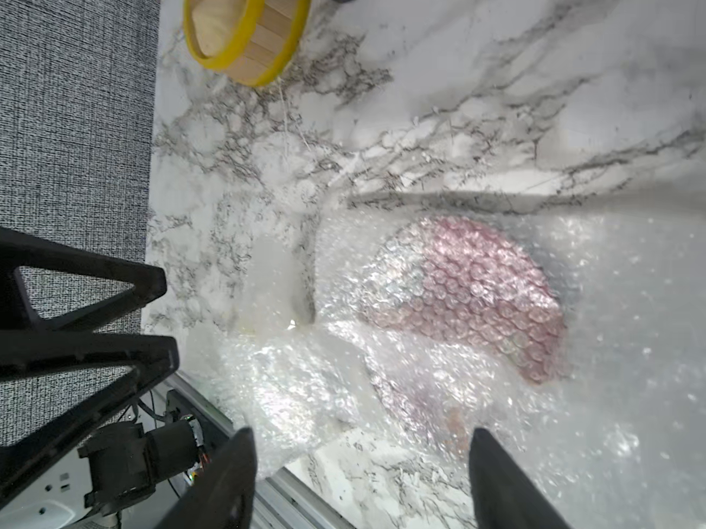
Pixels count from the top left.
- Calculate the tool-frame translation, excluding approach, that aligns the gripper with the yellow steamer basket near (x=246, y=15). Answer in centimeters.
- Left 11.9 centimeters; up 11.6 centimeters.
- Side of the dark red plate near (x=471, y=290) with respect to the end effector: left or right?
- Right.
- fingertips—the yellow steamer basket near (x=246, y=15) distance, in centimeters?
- Approx. 38.8 centimeters.
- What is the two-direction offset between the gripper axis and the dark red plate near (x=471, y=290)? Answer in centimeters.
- Right 7.1 centimeters; down 4.8 centimeters.
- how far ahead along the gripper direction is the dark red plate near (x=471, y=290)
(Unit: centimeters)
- Approx. 14.7 centimeters.
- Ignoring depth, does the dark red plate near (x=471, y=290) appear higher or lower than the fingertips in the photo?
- Higher.
